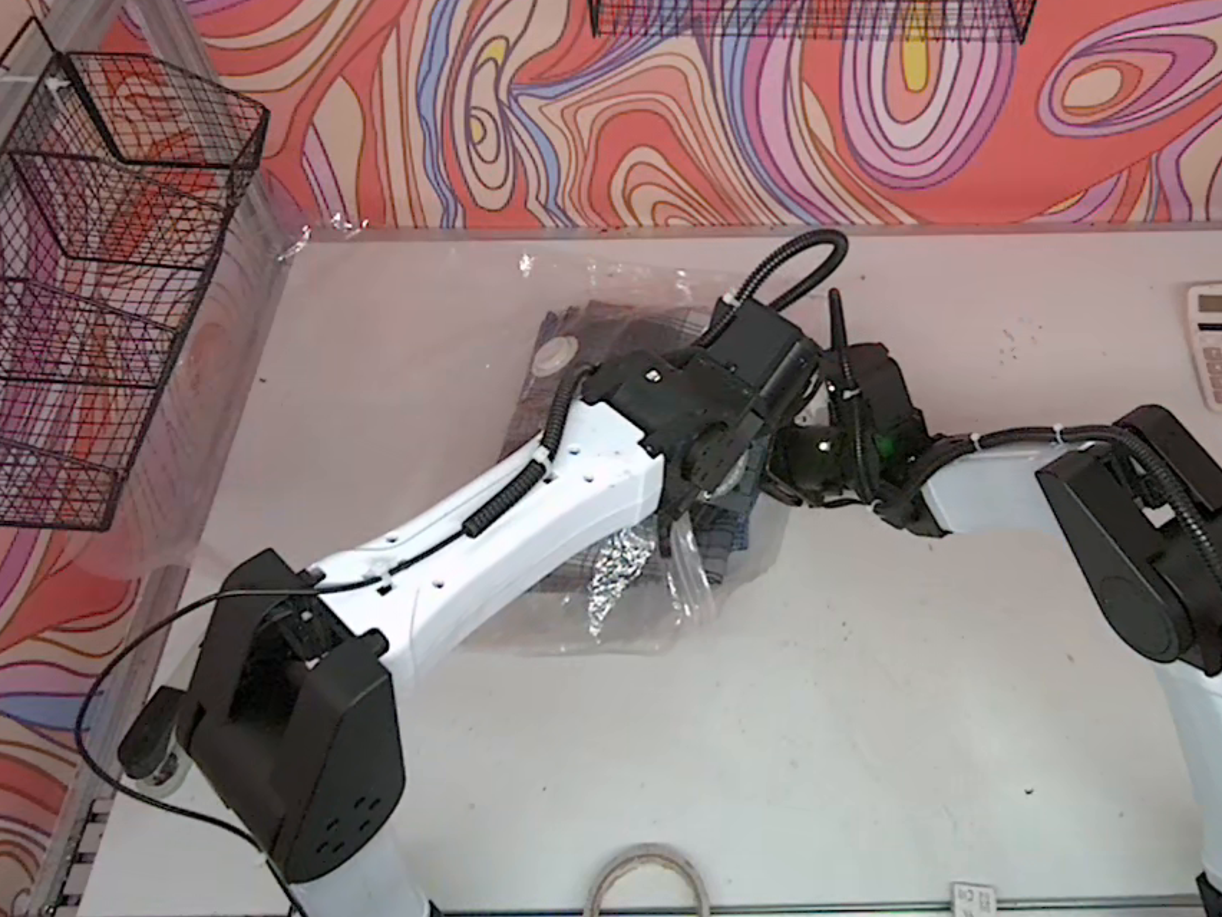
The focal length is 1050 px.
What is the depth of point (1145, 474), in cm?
65.0
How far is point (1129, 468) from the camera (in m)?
0.646
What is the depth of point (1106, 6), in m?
1.039
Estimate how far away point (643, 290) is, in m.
1.158
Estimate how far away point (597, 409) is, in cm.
57.0
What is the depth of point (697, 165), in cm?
119.2
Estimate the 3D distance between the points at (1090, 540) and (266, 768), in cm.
43.5
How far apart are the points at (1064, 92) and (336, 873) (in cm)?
99.0
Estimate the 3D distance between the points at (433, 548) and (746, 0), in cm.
72.9
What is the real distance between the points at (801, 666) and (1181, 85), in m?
0.726
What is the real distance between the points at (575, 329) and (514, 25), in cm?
31.4
